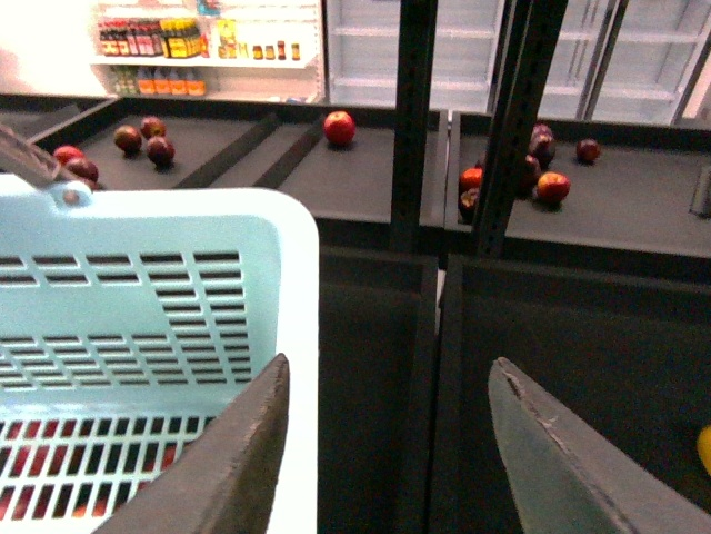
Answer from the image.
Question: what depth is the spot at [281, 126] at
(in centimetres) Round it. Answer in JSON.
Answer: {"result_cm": 151}

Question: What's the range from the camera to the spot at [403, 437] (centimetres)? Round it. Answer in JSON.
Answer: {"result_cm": 56}

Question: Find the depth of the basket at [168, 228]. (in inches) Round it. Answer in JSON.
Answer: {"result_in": 9}

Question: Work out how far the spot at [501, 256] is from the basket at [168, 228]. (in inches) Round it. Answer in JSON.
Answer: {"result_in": 28}

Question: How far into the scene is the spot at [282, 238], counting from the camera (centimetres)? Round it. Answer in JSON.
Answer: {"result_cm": 22}

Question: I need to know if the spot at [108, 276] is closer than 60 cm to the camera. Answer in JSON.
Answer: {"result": true}

